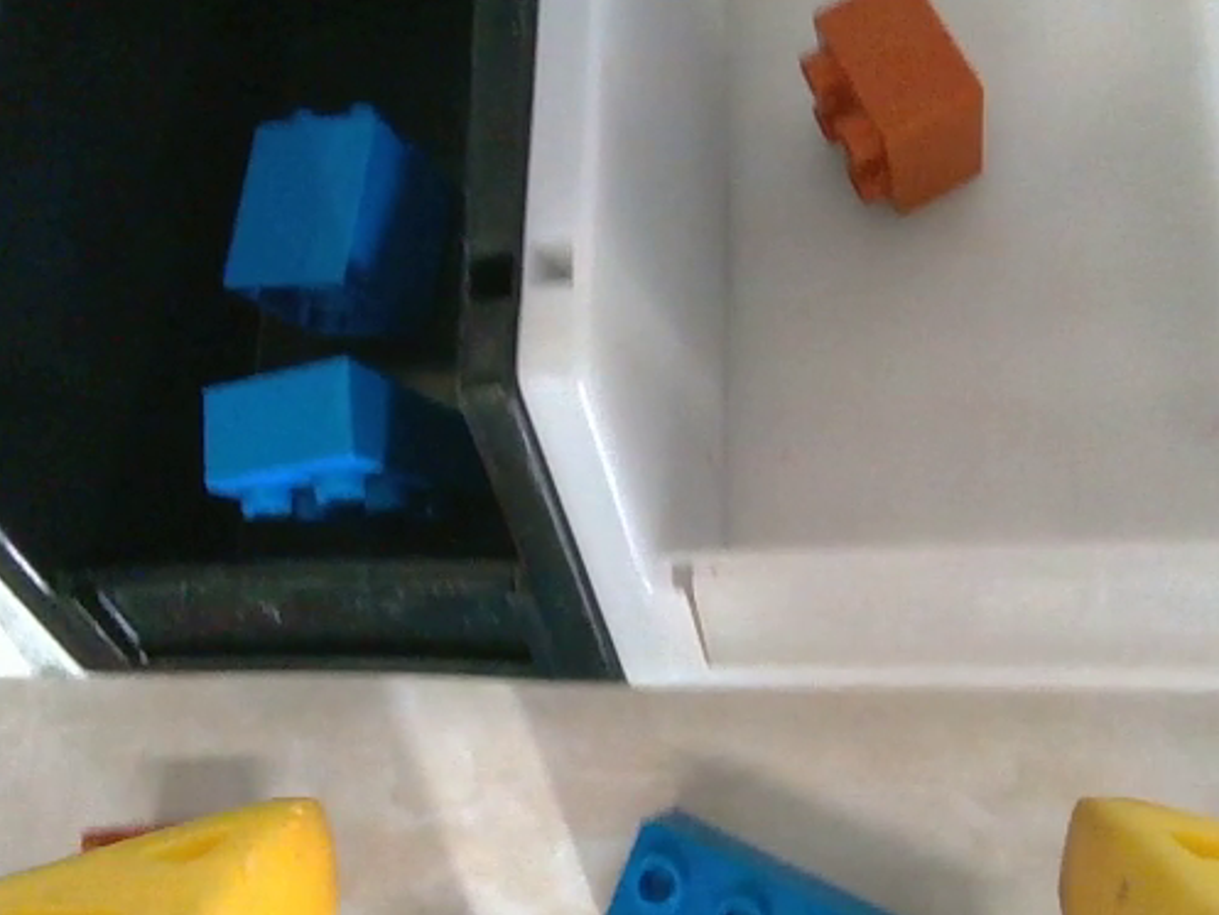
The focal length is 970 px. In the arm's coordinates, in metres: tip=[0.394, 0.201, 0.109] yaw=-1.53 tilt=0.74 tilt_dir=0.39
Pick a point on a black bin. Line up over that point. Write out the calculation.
Black bin: pixel (329, 607)
Going straight down, the gripper lands at: (852, 783)
Offset right in the picture ~ -0.090 m
Offset up in the picture ~ 0.033 m
Picture right, in the arm's axes = (cos(yaw), sin(yaw)) = (cos(-1.53), sin(-1.53)) = (0.041, -0.999)
Picture up, in the arm's axes = (-sin(yaw), cos(yaw)) = (0.999, 0.041)
Move = offset right * picture right + offset up * picture up = -0.090 * (0.041, -0.999) + 0.033 * (0.999, 0.041) = (0.029, 0.091) m
Target = tip + move = (0.394, 0.201) + (0.029, 0.091) = (0.423, 0.292) m
Distance to move = sqrt(0.029**2 + 0.091**2) = 0.096 m
Lined up before moving (within 0.02 m)? 0.096 >= 0.02, so no
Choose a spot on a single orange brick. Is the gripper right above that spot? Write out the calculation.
Single orange brick: pixel (903, 91)
Going straight down, the gripper lands at: (852, 783)
Offset right in the picture ~ 0.020 m
Offset up in the picture ~ 0.121 m
Picture right, in the arm's axes = (cos(yaw), sin(yaw)) = (cos(-1.53), sin(-1.53)) = (0.041, -0.999)
Picture up, in the arm's axes = (-sin(yaw), cos(yaw)) = (0.999, 0.041)
Move = offset right * picture right + offset up * picture up = 0.020 * (0.041, -0.999) + 0.121 * (0.999, 0.041) = (0.122, -0.015) m
Target = tip + move = (0.394, 0.201) + (0.122, -0.015) = (0.516, 0.186) m
Distance to move = sqrt(0.122**2 + (-0.015)**2) = 0.123 m
Lined up (within 0.02 m)? 0.123 >= 0.02, so no
